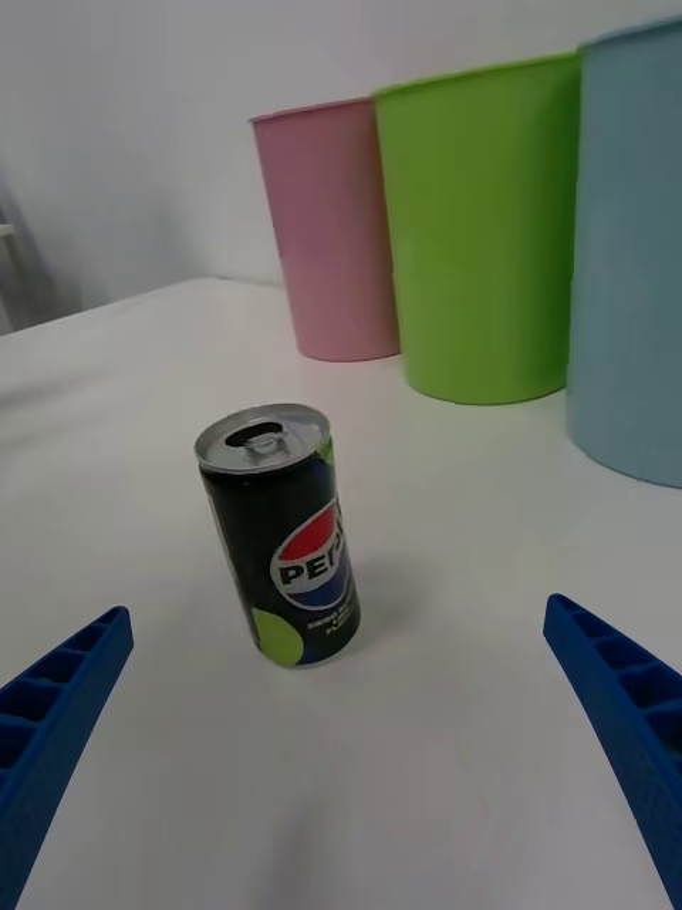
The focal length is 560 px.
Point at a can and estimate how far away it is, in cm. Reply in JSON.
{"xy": [270, 491], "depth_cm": 19.8}
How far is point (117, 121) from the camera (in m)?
1.04
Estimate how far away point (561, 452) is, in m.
0.36
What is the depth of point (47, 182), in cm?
145.6
